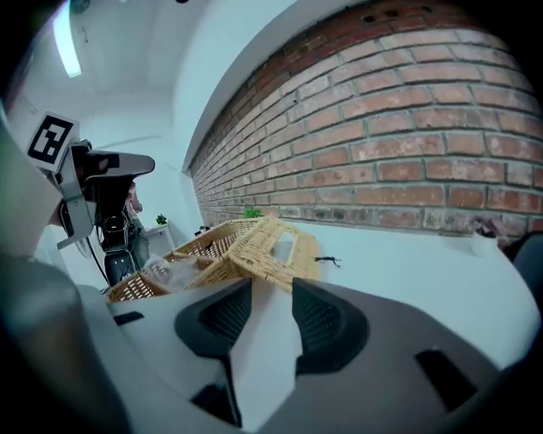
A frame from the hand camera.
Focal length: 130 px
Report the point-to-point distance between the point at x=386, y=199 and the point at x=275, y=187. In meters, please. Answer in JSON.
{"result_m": 0.390}
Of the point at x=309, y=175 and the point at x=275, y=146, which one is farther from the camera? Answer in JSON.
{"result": "point at x=275, y=146"}
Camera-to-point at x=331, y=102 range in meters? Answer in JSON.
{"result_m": 0.268}
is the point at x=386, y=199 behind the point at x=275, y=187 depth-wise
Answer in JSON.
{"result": false}
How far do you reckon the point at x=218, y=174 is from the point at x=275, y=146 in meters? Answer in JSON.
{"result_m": 0.629}
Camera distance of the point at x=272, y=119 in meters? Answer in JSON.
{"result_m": 0.428}
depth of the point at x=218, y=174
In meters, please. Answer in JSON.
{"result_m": 0.920}
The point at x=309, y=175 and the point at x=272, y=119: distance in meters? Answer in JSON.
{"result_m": 0.270}
